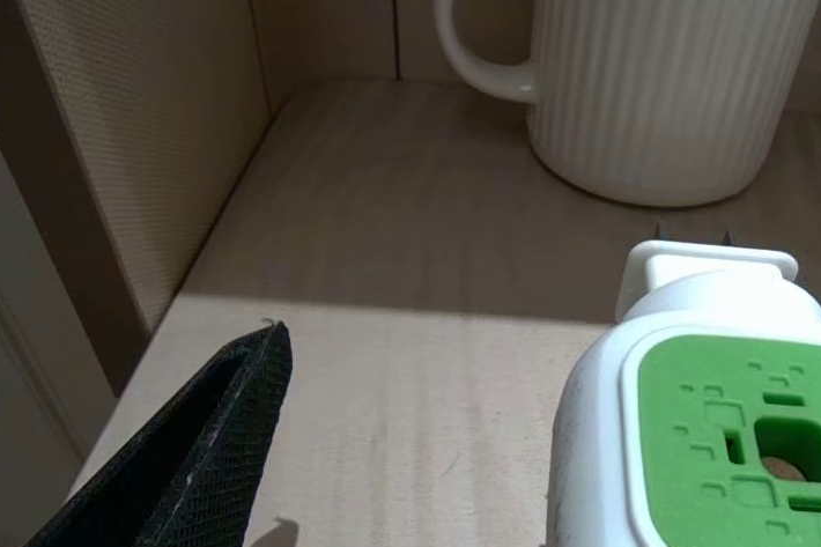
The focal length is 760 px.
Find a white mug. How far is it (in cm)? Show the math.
Pixel: (653, 79)
Edges: (466, 80), (791, 80)
Size in the image = 791 - 466 = 325 px
Real size ≈ 10.4 cm
Distance from the camera = focal length · real size / size in the image = 760 · 10.4 / 325 = 24.3 cm
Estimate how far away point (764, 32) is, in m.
0.22
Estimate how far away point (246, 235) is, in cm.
22.5
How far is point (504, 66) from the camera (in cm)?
25.0
